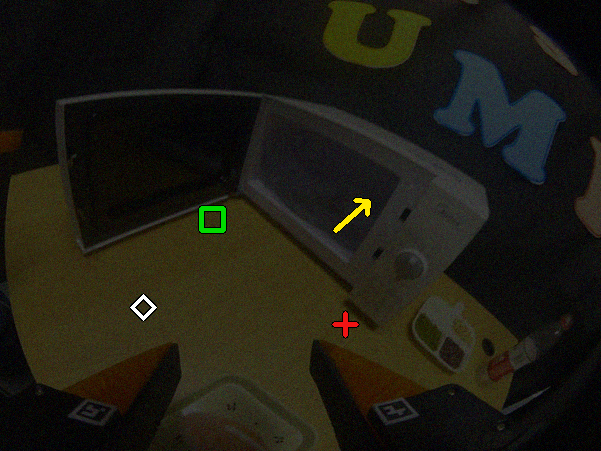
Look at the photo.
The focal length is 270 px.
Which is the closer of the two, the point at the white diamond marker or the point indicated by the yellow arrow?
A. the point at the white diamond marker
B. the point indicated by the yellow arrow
A

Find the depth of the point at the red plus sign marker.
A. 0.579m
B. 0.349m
B

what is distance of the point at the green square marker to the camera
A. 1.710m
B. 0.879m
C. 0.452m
C

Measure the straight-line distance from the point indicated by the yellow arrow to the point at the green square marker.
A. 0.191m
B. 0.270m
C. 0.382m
B

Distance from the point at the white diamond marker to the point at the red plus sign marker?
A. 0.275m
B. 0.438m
A

